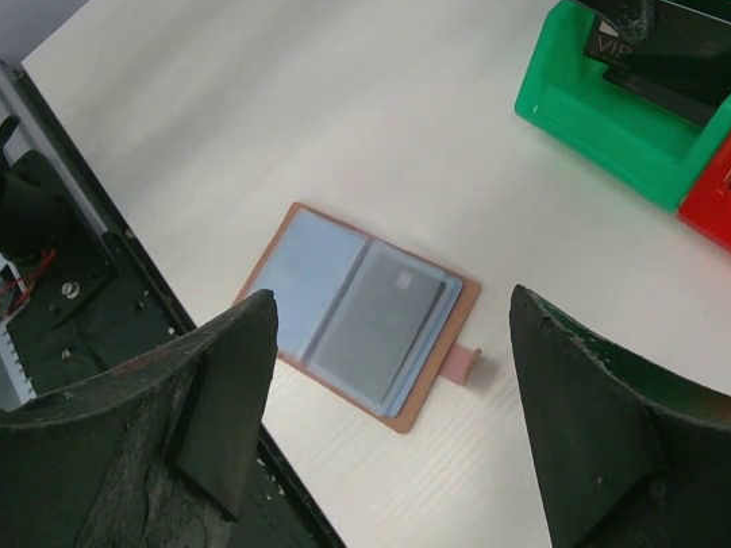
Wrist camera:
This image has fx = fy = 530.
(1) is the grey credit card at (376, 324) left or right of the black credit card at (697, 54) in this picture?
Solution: Left
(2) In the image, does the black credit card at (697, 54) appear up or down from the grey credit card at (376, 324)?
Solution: Up
